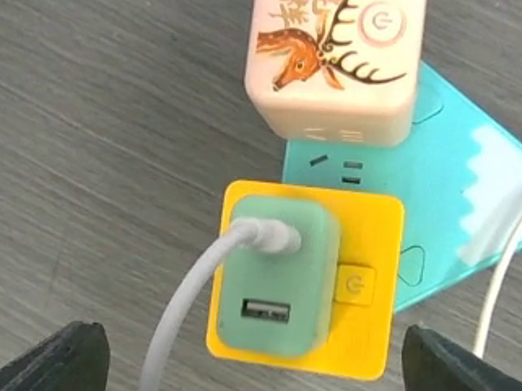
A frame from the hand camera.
Projected onto the approach axis, the distance from the fingertips to the plug at column 278, row 279 comes to three centimetres.
The gap between the jaw tips and the yellow cube socket at column 355, row 349 is about six centimetres.
